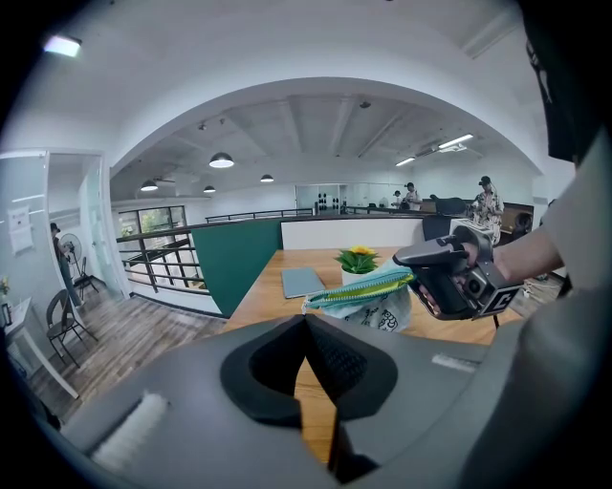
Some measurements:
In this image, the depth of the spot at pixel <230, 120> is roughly 242.7 cm.
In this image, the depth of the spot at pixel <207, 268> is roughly 98.5 cm.
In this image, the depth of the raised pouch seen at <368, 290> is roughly 18.0 cm.
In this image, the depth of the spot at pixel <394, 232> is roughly 95.6 cm.
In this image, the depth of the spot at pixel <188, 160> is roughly 356.9 cm.
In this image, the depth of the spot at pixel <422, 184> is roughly 432.5 cm.
